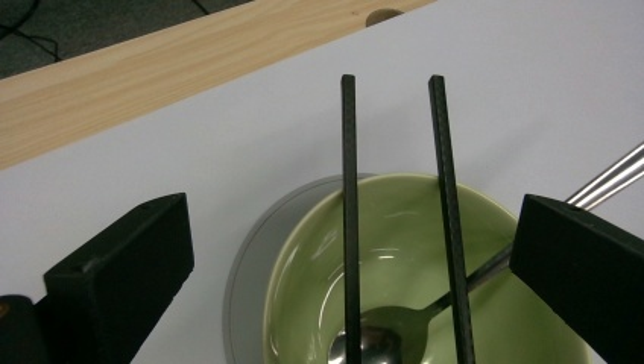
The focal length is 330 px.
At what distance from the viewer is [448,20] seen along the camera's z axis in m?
0.285

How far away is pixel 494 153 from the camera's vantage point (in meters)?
0.236

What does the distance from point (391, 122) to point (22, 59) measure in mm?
1333

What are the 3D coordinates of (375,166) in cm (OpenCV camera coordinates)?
(3.6, -1.1, 22.4)

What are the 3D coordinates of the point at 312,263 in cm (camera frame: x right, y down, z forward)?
(-0.5, 3.8, 15.6)

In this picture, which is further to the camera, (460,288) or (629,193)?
(629,193)

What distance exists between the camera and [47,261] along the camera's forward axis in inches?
7.15

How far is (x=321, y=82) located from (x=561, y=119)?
0.619 feet

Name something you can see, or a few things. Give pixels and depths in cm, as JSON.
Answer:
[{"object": "silvery metal spoon", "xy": [395, 322], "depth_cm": 15.2}]

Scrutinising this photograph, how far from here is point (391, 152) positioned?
0.751 feet

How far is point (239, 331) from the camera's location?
0.172 metres

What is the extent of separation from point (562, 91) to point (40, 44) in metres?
1.428

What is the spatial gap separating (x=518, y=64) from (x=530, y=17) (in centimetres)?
6.3

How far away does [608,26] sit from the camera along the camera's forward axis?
0.301 m

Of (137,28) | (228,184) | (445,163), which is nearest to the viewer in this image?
(445,163)

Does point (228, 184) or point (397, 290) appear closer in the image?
point (397, 290)

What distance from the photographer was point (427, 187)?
14.9 centimetres

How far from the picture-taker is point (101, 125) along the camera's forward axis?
0.789 feet
